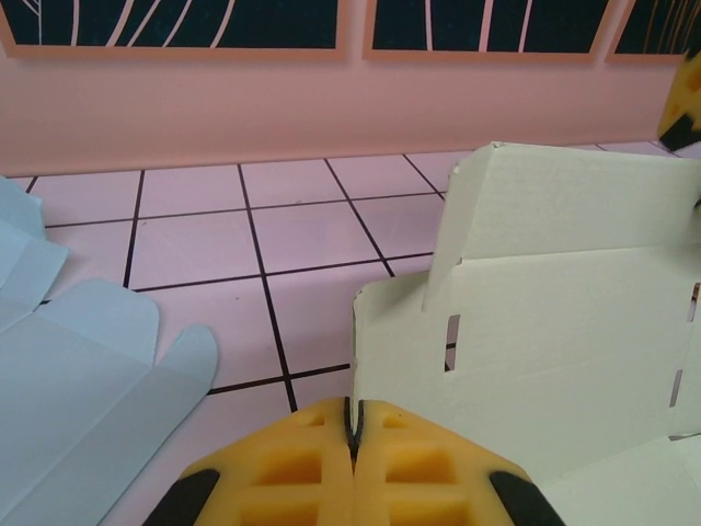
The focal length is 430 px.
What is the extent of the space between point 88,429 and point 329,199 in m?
0.284

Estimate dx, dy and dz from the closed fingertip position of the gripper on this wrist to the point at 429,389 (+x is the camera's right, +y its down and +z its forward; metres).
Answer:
(0.025, 0.006, 0.048)

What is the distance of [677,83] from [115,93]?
471 mm

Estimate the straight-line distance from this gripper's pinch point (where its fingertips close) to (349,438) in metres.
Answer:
0.021

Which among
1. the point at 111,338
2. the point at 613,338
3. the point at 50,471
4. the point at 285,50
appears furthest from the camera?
the point at 285,50

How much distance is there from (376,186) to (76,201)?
0.957ft

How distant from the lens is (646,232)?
17.1 cm

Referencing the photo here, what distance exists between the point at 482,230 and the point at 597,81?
608 millimetres

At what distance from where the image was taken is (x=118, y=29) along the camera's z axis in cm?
41.2

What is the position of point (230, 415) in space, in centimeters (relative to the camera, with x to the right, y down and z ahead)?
(-6.5, 8.3, 23.9)

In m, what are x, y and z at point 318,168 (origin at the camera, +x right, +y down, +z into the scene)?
(-0.034, -0.110, 0.490)

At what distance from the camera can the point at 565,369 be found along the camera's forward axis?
0.174m

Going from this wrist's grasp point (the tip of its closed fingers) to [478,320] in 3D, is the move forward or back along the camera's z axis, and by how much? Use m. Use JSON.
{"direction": "forward", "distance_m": 0.053}

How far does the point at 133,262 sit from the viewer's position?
1.106 ft

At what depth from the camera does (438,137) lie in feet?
1.899

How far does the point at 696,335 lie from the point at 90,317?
0.349m

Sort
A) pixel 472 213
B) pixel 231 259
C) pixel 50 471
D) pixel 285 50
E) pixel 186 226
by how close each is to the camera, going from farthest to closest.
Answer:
pixel 285 50
pixel 186 226
pixel 231 259
pixel 50 471
pixel 472 213

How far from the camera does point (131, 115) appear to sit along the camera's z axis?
45.9cm

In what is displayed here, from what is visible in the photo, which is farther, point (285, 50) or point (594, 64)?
point (594, 64)

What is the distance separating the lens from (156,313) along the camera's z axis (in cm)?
28.0

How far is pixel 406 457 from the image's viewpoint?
7.1 centimetres

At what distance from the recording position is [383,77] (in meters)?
0.512

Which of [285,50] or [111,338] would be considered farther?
[285,50]

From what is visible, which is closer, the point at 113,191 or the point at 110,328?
the point at 110,328

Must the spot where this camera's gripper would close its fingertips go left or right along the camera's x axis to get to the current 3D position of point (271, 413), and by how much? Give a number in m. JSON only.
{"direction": "left", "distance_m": 0.045}

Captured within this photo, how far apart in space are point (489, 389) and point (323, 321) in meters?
0.159

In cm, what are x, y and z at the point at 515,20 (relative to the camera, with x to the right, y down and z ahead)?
(20.1, -29.5, 51.6)
